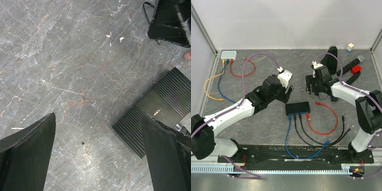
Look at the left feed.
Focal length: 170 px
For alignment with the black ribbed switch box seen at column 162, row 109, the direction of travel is right.
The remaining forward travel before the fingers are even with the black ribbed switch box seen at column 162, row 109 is 7 cm.
